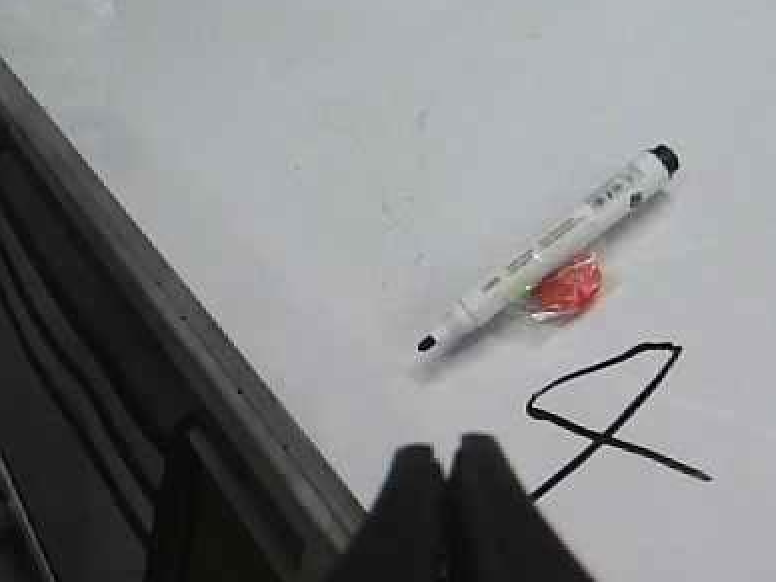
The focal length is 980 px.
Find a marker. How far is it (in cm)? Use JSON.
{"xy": [643, 177], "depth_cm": 41.1}
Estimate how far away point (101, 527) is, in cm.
72.3
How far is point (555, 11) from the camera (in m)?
0.50
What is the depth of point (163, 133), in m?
0.58
